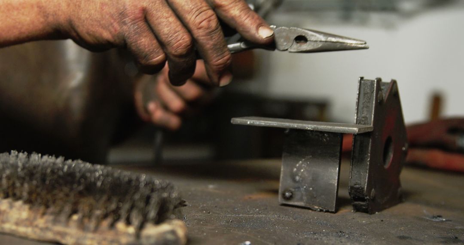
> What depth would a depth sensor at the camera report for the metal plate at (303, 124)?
About 514 mm.
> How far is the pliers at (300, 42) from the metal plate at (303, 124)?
The distance is about 78 mm.
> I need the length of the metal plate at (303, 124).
I make the metal plate at (303, 124) about 100 mm.
